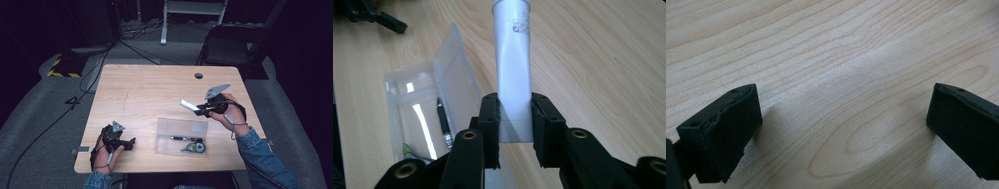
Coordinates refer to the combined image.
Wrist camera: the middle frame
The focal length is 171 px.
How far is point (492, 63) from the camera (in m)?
0.270
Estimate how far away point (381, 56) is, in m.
0.276
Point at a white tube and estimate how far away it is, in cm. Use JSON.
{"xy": [513, 67], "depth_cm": 10.1}
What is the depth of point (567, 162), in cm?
7.1
